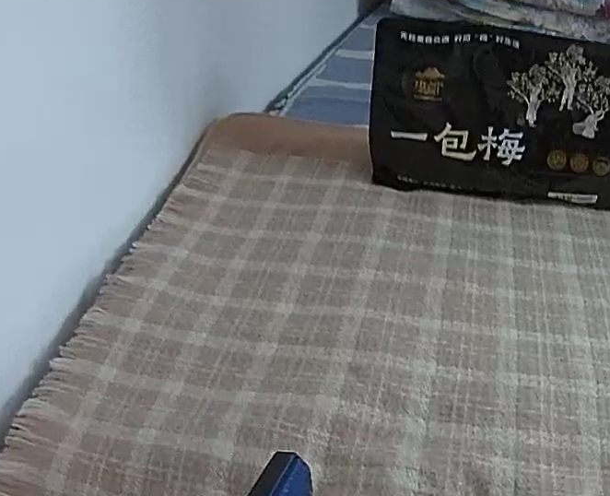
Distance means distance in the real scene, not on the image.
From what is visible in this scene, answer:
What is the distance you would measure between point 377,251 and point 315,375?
0.414 feet

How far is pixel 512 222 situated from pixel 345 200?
5.51 inches

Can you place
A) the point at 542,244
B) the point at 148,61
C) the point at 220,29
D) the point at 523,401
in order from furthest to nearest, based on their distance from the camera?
the point at 220,29 → the point at 148,61 → the point at 542,244 → the point at 523,401

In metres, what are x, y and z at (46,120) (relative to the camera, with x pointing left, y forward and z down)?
(0.174, 0.342, -0.085)

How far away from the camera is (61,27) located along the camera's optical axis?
33.4 centimetres

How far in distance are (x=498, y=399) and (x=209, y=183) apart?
0.319 meters

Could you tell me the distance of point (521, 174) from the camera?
17.77 inches

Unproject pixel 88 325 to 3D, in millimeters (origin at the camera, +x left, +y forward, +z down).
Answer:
(150, 368, 47)

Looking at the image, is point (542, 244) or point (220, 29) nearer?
point (542, 244)

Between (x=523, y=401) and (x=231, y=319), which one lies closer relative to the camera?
(x=523, y=401)

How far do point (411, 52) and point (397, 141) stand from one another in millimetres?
76

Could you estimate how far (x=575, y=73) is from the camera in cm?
40.7

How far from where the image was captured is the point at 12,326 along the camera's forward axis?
32.9cm

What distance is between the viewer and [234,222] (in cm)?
45.9

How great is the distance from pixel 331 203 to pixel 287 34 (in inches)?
15.07

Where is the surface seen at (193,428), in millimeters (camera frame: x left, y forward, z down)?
(64, 296, 94)

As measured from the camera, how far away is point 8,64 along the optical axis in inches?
11.66

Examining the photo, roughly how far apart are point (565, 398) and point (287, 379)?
16.1cm

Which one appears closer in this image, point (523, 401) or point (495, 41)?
point (523, 401)

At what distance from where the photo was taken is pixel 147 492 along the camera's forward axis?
26.6 cm

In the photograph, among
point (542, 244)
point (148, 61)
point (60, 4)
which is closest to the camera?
point (60, 4)

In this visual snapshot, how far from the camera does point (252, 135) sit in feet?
1.851

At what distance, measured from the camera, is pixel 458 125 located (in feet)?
1.477
